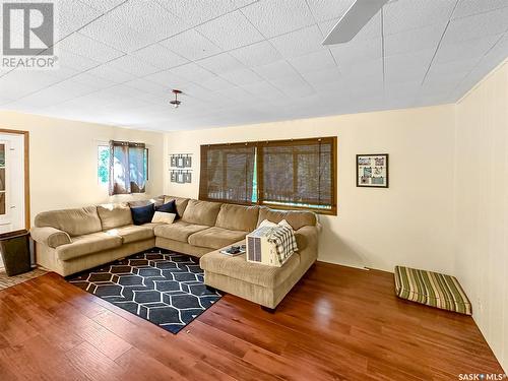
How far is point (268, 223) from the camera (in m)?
3.218
